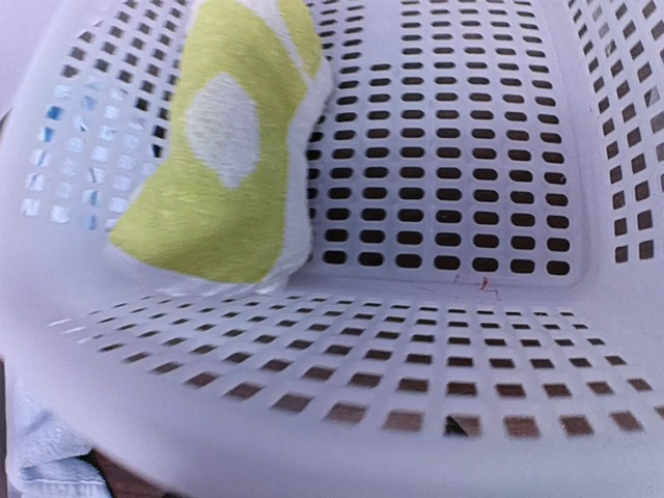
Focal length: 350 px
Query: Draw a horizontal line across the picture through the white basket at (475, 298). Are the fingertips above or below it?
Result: below
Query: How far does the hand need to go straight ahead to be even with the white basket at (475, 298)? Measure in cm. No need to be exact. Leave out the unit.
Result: 5
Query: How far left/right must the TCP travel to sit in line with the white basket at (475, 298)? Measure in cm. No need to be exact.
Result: 5 right
